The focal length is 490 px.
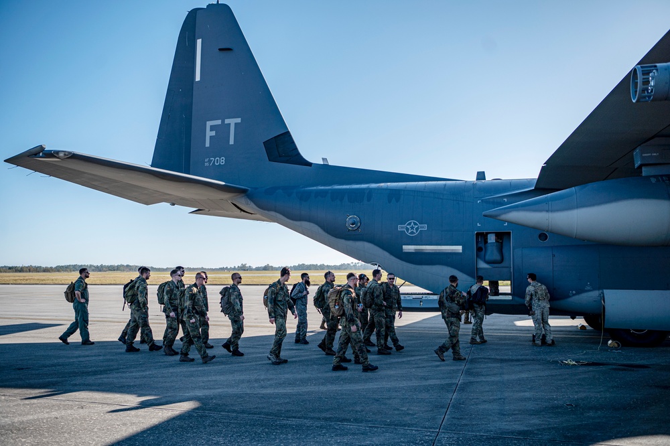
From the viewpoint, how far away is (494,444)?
14.6 feet

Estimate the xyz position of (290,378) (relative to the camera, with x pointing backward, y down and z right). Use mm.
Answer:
(-7406, 2363, -676)

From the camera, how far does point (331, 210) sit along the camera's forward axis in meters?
12.7

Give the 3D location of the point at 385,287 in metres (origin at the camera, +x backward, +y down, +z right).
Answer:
(-9.79, 1.30, 1.01)

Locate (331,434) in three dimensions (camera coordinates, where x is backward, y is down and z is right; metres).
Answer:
(-4.81, 2.08, -0.04)

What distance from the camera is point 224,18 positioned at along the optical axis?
1467 cm

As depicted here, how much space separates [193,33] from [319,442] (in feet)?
45.4

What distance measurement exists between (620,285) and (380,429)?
7.82 meters

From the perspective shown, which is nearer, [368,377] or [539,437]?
[539,437]

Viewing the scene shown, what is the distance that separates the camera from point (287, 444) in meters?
4.53

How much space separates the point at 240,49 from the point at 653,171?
1112 cm

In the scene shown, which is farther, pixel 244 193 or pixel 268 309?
pixel 244 193

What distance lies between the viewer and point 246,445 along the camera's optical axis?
14.7ft

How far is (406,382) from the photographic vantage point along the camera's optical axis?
7.10 meters

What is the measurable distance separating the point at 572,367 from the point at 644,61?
4842 millimetres

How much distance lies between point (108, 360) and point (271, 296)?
133 inches

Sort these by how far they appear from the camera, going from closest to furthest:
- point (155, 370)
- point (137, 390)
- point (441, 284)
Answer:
1. point (137, 390)
2. point (155, 370)
3. point (441, 284)

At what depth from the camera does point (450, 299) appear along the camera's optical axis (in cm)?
876

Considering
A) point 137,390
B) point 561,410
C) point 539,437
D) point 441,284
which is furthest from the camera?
point 441,284

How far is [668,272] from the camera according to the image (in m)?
10.1

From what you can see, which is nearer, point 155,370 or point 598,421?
point 598,421

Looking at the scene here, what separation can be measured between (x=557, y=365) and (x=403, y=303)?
3.83 meters

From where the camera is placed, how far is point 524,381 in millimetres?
7027
